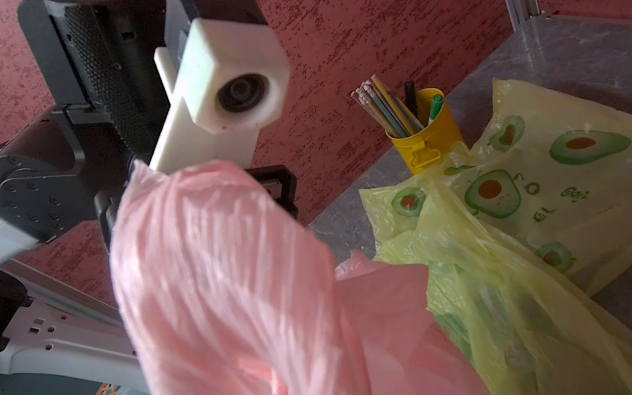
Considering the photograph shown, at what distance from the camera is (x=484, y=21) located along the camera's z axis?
68.3cm

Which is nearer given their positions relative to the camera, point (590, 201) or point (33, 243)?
point (33, 243)

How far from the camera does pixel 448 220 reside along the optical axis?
388 millimetres

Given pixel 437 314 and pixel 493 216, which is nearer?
pixel 437 314

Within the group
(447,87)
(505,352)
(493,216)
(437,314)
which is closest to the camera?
(505,352)

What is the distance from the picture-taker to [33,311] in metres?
0.355

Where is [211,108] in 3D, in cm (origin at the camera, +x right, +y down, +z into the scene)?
(-3.6, -2.8, 12.0)

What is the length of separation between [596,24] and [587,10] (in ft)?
0.177

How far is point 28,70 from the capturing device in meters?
0.514

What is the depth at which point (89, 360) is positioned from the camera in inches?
14.02

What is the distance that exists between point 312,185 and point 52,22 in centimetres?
57.4

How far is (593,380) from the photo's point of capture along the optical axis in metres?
0.277

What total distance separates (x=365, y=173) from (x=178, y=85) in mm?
579

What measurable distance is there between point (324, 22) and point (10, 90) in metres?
0.496

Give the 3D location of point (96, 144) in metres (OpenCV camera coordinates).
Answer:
(-0.139, -0.030, 0.216)

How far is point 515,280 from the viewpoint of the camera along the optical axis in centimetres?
34.7

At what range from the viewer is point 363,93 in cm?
48.5

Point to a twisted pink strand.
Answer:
(237, 299)
